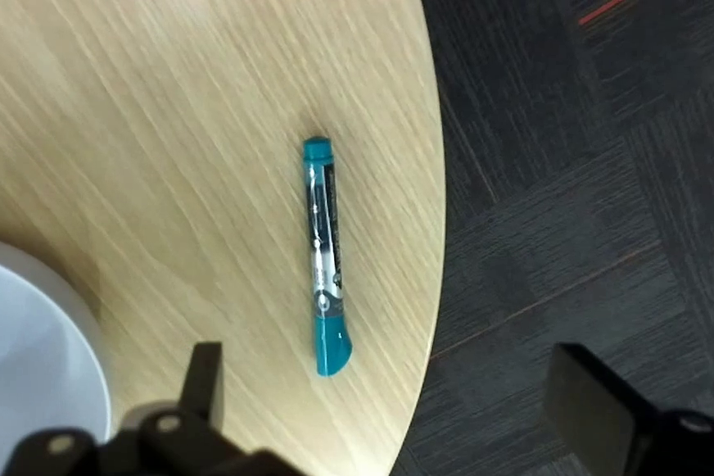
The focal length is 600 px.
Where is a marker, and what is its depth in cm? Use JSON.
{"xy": [318, 156], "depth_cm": 29.8}
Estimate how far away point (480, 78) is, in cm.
95.5
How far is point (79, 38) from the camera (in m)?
0.287
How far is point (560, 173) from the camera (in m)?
1.019
